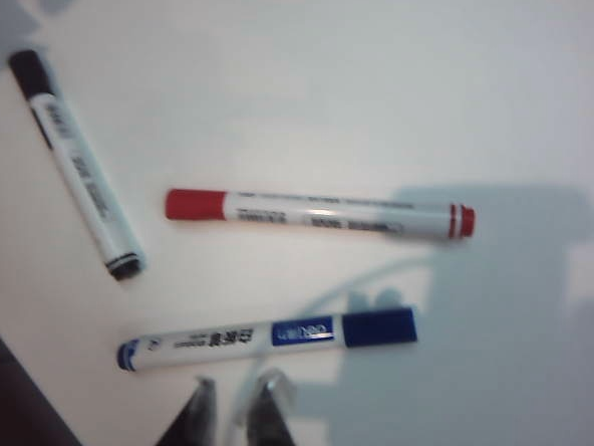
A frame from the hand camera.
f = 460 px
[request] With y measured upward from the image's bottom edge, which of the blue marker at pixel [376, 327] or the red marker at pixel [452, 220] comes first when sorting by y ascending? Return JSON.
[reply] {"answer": "the blue marker"}
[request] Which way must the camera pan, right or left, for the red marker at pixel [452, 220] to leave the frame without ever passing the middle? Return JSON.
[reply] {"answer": "left"}
